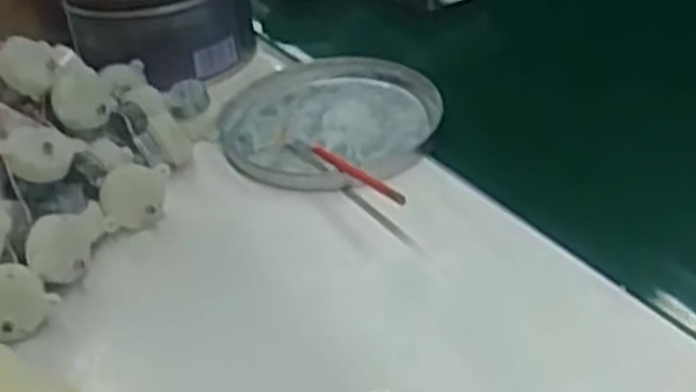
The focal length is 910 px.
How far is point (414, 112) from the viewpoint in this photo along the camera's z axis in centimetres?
55.8

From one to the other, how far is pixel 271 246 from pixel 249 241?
0.060 feet

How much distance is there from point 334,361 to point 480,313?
0.069 m

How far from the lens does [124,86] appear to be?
552 millimetres

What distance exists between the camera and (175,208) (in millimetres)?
509

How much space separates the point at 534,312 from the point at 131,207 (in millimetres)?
209

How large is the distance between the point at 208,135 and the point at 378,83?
11.8 centimetres

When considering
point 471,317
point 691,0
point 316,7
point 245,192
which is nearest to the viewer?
point 471,317

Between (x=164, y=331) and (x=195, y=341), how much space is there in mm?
16

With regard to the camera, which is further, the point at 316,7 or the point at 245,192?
the point at 316,7

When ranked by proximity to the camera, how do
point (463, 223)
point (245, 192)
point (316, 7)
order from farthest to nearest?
1. point (316, 7)
2. point (245, 192)
3. point (463, 223)

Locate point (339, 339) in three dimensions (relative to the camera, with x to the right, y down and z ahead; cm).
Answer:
(-0.4, 6.6, 42.9)

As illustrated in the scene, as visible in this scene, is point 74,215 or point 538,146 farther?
point 538,146

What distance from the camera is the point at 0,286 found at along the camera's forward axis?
16.08 inches

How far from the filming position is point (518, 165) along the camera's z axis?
118.5 cm

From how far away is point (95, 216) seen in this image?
1.530ft

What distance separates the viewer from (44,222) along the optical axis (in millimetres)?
431

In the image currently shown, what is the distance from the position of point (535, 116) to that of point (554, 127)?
0.029 meters

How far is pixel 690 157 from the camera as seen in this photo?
1097mm

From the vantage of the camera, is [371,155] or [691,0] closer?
[371,155]

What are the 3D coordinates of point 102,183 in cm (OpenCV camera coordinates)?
(-12.8, -0.7, 47.3)

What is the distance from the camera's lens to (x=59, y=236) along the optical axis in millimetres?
431

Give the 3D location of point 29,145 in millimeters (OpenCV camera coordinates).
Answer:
(-157, -25, 447)
